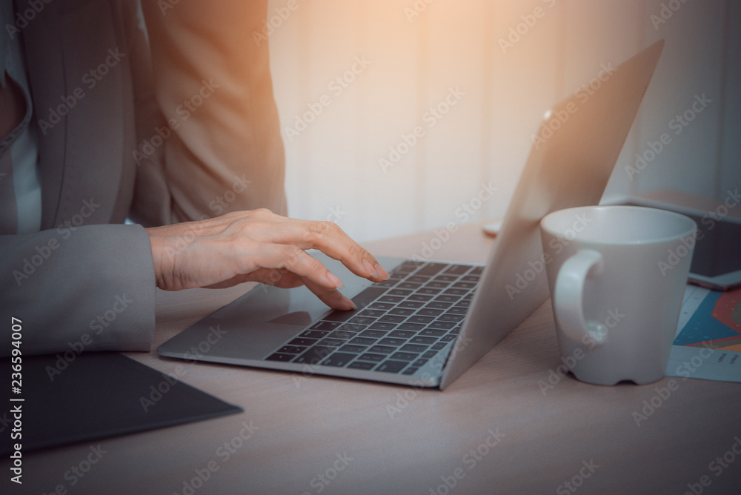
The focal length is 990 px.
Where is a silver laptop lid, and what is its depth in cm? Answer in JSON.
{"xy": [544, 191], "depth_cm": 60.6}
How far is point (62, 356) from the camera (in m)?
0.658
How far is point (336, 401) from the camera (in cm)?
59.4
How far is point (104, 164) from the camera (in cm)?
96.8
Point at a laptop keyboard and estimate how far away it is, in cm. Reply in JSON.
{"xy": [390, 321], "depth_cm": 68.6}
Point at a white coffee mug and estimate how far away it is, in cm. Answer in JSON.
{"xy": [617, 287], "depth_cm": 57.4}
